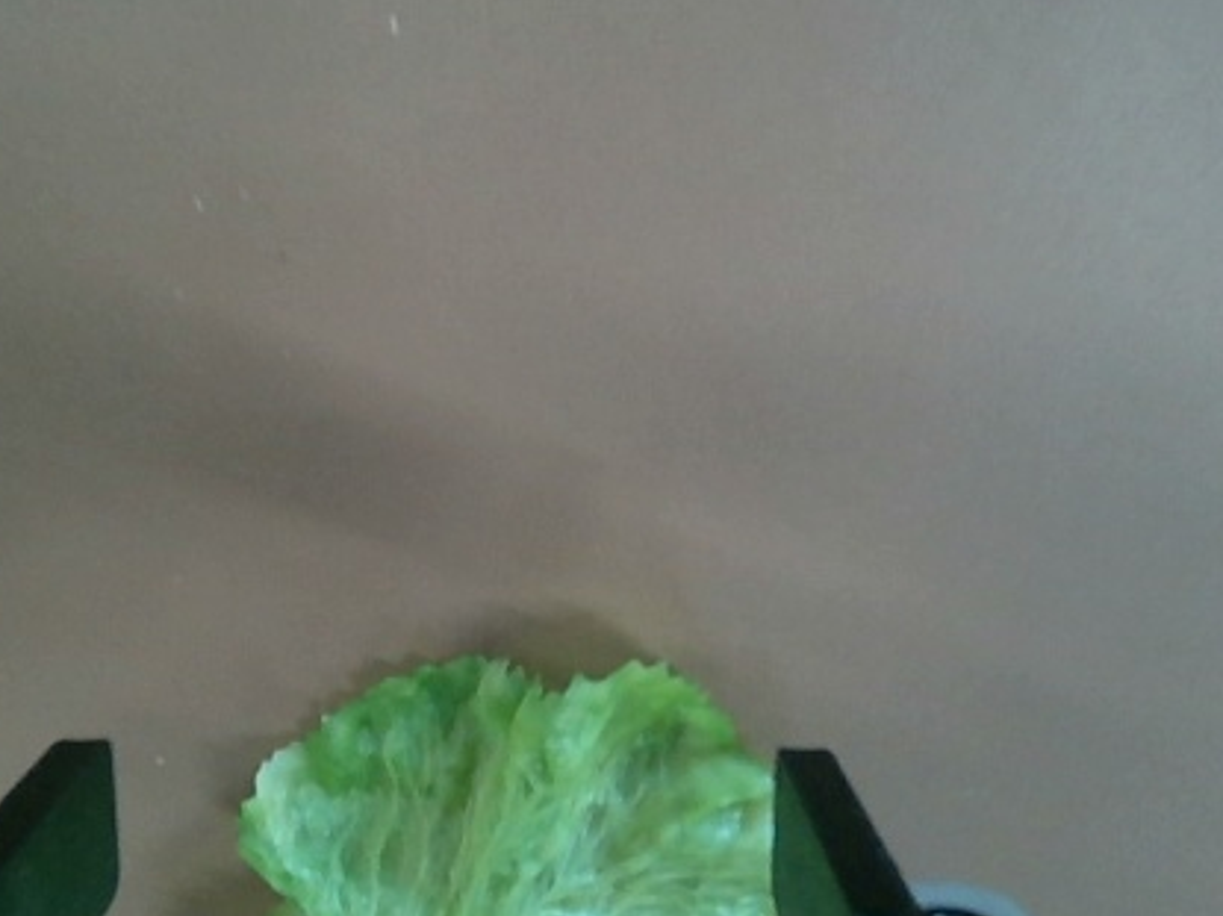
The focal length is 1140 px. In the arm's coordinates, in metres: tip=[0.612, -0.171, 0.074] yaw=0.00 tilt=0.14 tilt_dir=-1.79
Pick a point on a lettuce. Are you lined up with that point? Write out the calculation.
Lettuce: pixel (511, 861)
Going straight down, the gripper lands at: (484, 554)
Gap right in the picture ≈ 0.005 m
Gap up in the picture ≈ -0.061 m
Picture right, in the arm's axes = (cos(yaw), sin(yaw)) = (cos(0.00), sin(0.00)) = (1.000, 0.000)
Picture up, in the arm's axes = (-sin(yaw), cos(yaw)) = (0.000, 1.000)
Move = gap right × picture right + gap up × picture up = 0.005 × (1.000, 0.000) + (-0.061) × (0.000, 1.000) = (0.005, -0.061) m
Goal = tip + move = (0.612, -0.171) + (0.005, -0.061) = (0.617, -0.232) m
Distance to move = √(0.005² + (-0.061)²) = 0.061 m
Lined up (within 0.02 m)? 0.061 ≥ 0.02, so no
